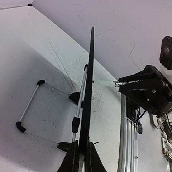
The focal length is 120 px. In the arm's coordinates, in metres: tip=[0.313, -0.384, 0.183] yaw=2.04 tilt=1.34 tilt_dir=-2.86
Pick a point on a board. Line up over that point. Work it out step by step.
Board: at (89, 89)
Where the gripper would land: (27, 162)
Error right in the picture ≈ -0.012 m, after correcting for the viewing angle (in raw pixels, the point is right of the landing spot)
Error up in the picture ≈ 0.040 m
Picture right, in the arm's axes = (cos(yaw), sin(yaw)) = (cos(2.04), sin(2.04)) = (-0.452, 0.892)
Picture up, in the arm's axes = (-sin(yaw), cos(yaw)) = (-0.892, -0.452)
Move = error right × picture right + error up × picture up = -0.012 × (-0.452, 0.892) + 0.040 × (-0.892, -0.452) = (-0.030, -0.029) m
Target = tip + move = (0.313, -0.384) + (-0.030, -0.029) = (0.283, -0.413) m
Length of the move = √((-0.030)² + (-0.029)²) = 0.042 m
Lined up to begin with (within 0.02 m)? 0.042 ≥ 0.02, so no
